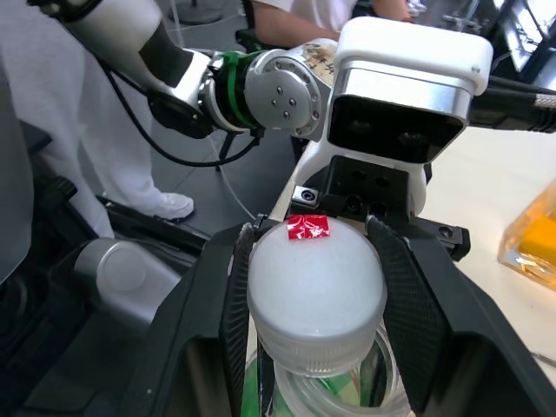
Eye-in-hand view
### From where this photo was taken, how far away is pixel x=59, y=87?
70.9 cm.

### If I'm looking through this camera, how far away is pixel x=401, y=207?
12.8 cm.

### Which one is less deep in the scene, pixel x=107, y=247 or pixel x=432, y=115?
Pixel x=432, y=115.

### For this photo, is pixel x=89, y=16 or pixel x=397, y=59 closer to the camera?
Pixel x=397, y=59.

### Estimate the camera's range to pixel x=336, y=113.
10.9 cm.

### Estimate how far pixel x=107, y=247 lies from pixel x=89, y=16 in the physical scene.
30.4 cm.

